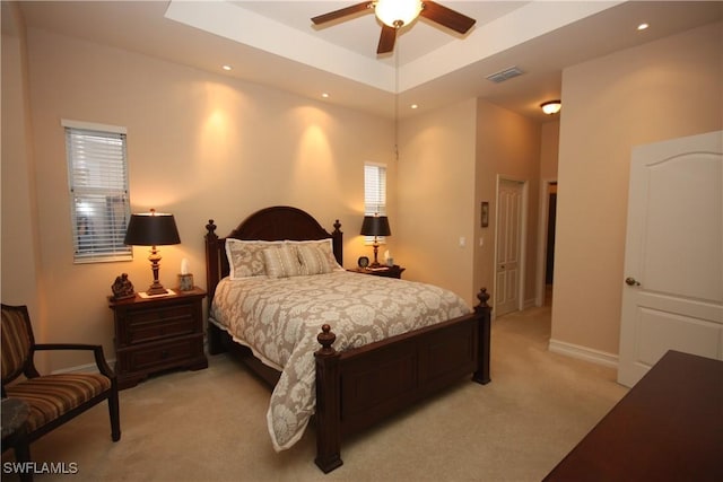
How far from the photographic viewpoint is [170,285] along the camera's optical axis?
3.47 meters

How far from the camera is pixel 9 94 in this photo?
2414 mm

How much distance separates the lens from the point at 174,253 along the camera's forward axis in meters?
3.49

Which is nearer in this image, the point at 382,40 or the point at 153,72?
the point at 382,40

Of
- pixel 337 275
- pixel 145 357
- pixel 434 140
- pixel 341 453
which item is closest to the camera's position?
pixel 341 453

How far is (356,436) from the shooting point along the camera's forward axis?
2.26m

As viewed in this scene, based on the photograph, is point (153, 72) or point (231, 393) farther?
point (153, 72)

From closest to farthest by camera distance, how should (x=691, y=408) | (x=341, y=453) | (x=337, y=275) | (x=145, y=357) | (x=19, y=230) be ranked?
1. (x=691, y=408)
2. (x=341, y=453)
3. (x=19, y=230)
4. (x=145, y=357)
5. (x=337, y=275)

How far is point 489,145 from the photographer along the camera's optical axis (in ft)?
14.8

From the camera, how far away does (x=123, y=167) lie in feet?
10.6

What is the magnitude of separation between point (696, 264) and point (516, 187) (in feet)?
9.01

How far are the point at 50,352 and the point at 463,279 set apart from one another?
438 centimetres

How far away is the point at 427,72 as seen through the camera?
153 inches

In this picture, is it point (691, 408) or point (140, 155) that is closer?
point (691, 408)

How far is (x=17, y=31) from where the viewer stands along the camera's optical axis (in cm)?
240

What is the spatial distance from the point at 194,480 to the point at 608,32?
14.4 feet

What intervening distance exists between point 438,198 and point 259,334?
125 inches

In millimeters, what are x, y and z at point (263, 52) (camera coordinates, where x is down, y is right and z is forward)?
(-1797, -931, 3225)

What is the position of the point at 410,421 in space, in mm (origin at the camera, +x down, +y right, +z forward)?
(1281, 348, 2398)

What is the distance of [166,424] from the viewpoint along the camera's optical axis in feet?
7.73

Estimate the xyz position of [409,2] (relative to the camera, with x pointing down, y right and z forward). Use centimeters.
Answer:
(-144, 29, 204)

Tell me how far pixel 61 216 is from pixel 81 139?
707 mm

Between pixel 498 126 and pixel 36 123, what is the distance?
4.95 m
